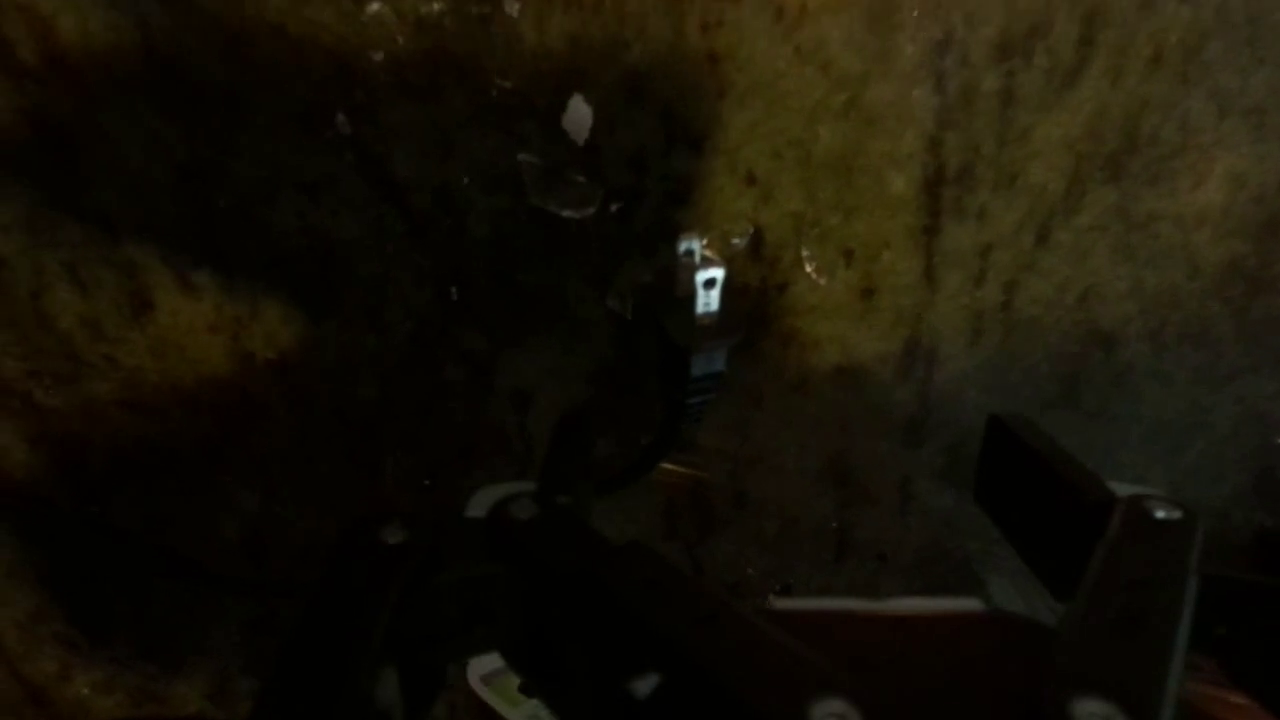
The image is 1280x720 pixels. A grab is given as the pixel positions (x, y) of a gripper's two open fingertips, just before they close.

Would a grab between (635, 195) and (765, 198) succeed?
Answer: No

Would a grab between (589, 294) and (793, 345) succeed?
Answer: Yes

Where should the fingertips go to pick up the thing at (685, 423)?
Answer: [[614, 366], [755, 373]]

